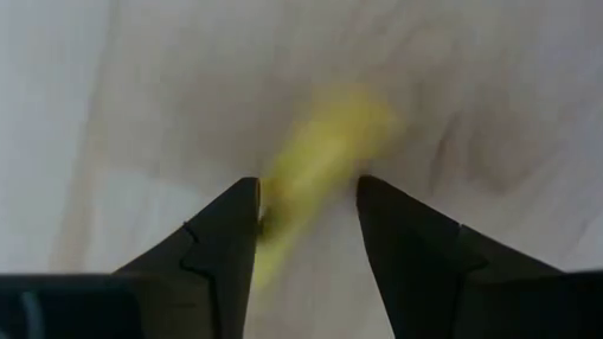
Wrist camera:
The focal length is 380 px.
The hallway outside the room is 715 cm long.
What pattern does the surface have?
It has faint brownish streaks like wood grain.

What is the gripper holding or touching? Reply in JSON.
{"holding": "unclear", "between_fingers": "blurry yellow object"}

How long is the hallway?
715 cm

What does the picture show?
A blurry, elongated yellow object lies on a pale, wood-like surface, with two black gripper fingers reaching in from the bottom.

